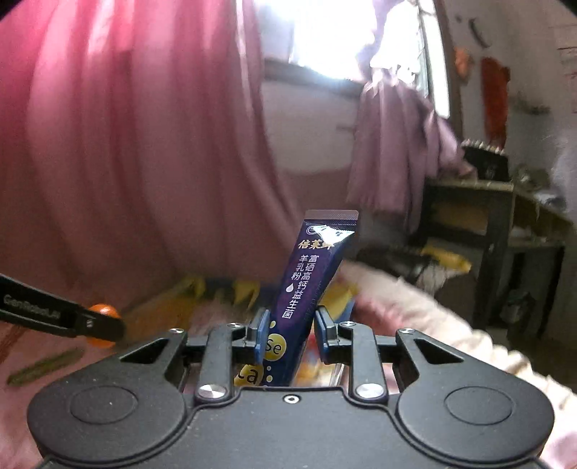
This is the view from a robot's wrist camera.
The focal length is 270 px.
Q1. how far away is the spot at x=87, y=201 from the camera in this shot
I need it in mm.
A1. Approximately 444mm.

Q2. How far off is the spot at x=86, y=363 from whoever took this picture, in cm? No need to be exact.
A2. Approximately 28cm.

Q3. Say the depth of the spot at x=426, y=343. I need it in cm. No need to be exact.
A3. Approximately 8cm.

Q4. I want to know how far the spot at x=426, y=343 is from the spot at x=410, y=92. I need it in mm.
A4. Approximately 866mm.

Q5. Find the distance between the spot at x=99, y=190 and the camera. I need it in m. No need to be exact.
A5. Approximately 0.46m.

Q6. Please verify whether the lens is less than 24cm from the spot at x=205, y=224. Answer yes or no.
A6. No.

